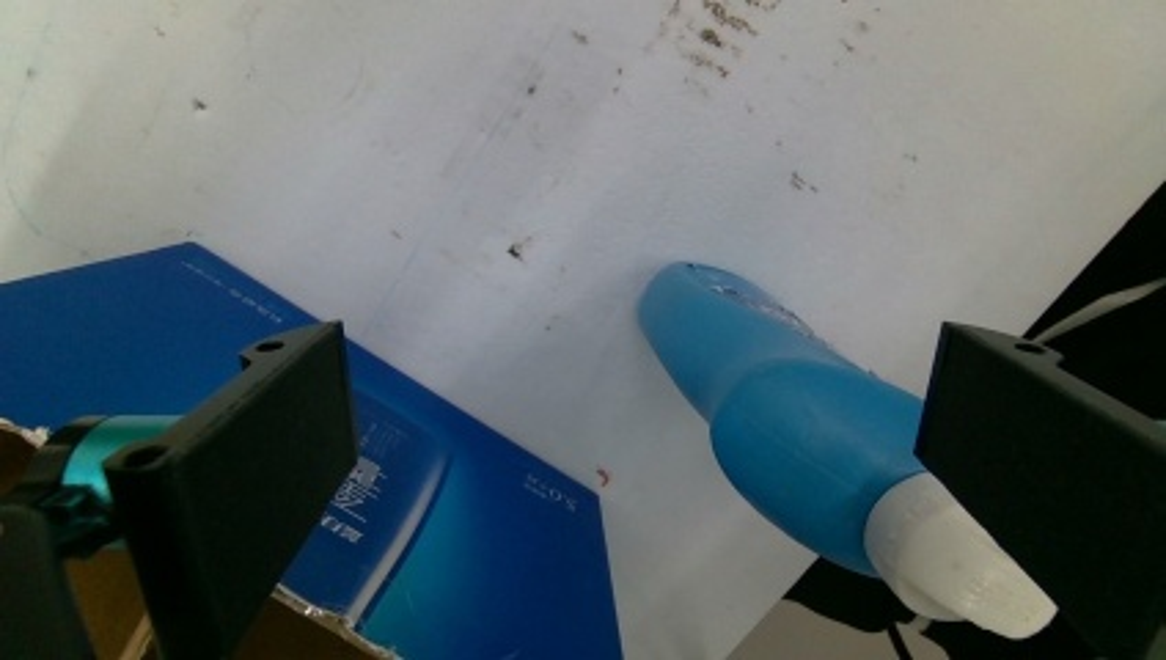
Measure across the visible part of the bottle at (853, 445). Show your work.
Physical size ≈ 4.8 cm
Edge pixels: (792, 534), (894, 387)
Size in pixels = √((894 - 792)² + (534 - 387)²) = 179 px
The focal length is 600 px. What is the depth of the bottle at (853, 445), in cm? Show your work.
Distance = focal length · physical size / size in pixels = 600 · 4.8 / 179 = 16.1 cm
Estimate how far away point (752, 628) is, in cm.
38.1
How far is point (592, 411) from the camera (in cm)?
32.6
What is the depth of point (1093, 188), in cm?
30.9
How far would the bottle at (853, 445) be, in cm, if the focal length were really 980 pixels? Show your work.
Distance = focal length · physical size / size in pixels = 980 · 4.8 / 179 = 26.3 cm
